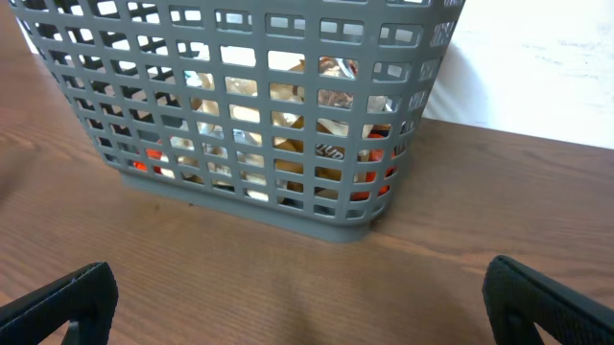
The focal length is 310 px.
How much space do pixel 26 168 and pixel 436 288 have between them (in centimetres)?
52.1

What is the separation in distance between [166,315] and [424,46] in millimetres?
277

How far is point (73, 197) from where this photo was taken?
1.206 ft

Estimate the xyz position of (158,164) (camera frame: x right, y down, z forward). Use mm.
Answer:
(-151, -7, 322)

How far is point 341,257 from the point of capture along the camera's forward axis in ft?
1.018

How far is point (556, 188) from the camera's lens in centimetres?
41.5

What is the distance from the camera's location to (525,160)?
0.470 m

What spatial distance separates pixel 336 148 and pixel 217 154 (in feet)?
0.381

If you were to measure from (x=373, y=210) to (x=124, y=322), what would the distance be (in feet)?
0.765

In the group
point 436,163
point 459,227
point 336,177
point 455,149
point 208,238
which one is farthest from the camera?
point 455,149

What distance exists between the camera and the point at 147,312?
256mm

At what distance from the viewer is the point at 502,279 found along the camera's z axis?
8.4 centimetres

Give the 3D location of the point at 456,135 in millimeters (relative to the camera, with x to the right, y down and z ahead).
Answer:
(258, -60, 527)

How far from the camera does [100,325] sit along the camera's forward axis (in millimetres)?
87

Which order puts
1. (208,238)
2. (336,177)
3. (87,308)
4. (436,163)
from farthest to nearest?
(436,163) → (208,238) → (336,177) → (87,308)

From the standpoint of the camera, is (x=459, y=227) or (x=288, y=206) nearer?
(x=288, y=206)

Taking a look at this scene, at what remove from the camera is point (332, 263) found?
304 mm

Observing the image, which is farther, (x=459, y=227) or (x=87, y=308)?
(x=459, y=227)

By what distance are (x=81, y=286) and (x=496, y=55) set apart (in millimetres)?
591

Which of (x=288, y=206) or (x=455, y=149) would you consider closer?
(x=288, y=206)

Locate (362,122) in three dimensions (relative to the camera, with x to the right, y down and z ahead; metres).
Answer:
(0.041, -0.034, 0.219)

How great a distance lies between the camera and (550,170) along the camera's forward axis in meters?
0.450

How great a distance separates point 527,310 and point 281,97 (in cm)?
19.7
